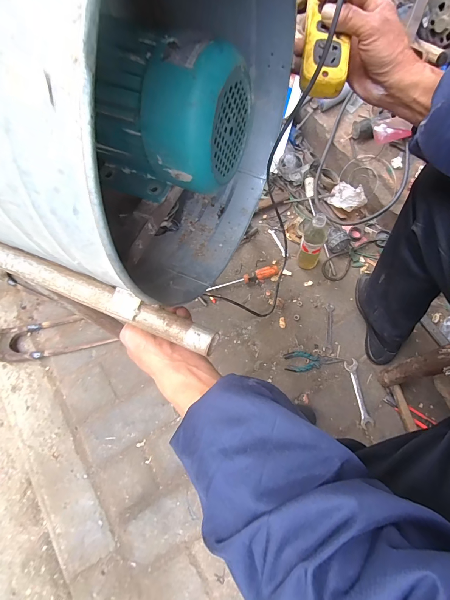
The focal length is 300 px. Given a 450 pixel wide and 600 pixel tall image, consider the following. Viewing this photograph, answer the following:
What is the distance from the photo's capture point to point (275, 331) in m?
0.85

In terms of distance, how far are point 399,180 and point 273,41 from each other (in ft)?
2.08

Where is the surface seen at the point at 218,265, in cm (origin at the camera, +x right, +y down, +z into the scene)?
(-0.2, -5.3, 46.5)

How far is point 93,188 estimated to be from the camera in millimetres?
173

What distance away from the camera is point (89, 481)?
78.5 cm

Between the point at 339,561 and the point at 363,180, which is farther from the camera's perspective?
the point at 363,180

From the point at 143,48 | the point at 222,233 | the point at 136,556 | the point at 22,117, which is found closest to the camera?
the point at 22,117

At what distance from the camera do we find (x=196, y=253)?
48.0 centimetres

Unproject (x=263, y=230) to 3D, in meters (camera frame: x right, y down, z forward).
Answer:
(0.142, -0.232, 0.980)

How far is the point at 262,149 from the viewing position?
483 mm

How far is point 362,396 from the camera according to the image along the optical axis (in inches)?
29.68

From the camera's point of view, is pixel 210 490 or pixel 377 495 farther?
pixel 210 490

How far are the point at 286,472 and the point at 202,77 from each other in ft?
1.07

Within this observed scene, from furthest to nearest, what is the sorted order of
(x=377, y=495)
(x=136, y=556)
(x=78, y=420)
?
(x=78, y=420) > (x=136, y=556) > (x=377, y=495)

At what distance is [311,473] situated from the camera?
0.740ft

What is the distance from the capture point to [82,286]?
30.9 centimetres

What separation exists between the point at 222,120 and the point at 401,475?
0.41 m

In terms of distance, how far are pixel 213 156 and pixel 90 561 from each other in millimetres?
906

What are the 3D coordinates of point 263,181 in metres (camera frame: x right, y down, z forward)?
(0.072, -0.200, 0.496)

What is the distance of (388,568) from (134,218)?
0.39 m

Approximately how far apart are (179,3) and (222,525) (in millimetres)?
598

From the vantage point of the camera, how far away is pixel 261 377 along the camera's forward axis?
0.81 m

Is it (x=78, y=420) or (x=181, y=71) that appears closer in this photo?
(x=181, y=71)
